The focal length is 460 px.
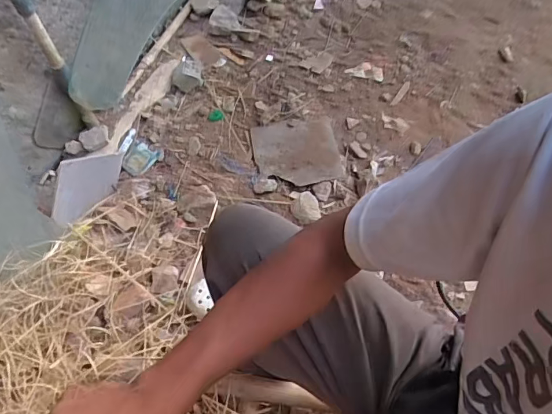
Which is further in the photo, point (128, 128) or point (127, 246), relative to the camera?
point (128, 128)

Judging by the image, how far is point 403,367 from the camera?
51.3cm

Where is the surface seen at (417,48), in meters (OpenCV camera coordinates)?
(0.447, -0.501, 1.444)

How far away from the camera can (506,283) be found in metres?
0.322

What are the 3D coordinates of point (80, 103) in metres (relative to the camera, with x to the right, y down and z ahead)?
(-0.483, -0.257, 1.128)

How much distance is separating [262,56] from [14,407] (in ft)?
3.529

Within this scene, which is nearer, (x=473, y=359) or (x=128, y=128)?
(x=473, y=359)

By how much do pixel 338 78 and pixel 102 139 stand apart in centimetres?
67.3

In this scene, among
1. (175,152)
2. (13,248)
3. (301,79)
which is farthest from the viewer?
(301,79)

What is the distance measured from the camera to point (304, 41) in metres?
1.404

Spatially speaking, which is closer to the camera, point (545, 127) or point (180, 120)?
point (545, 127)

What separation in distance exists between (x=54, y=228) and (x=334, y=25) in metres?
1.050

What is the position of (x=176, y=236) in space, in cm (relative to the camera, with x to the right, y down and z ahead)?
(-22.5, 6.7, 102.9)

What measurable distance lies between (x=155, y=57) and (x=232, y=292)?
43.19 inches

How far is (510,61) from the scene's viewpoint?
1.367 meters

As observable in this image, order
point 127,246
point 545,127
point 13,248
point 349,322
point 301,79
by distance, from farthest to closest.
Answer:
point 301,79
point 127,246
point 13,248
point 349,322
point 545,127

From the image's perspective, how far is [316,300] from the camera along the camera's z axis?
44.6 centimetres

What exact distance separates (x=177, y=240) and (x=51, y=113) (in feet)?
1.419

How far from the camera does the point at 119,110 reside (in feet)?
4.061

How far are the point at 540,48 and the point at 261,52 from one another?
0.860 m

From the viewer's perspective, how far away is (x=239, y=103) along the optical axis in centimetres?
126.5

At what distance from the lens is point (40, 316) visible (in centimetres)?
86.8

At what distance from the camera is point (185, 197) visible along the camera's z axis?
109.1 cm
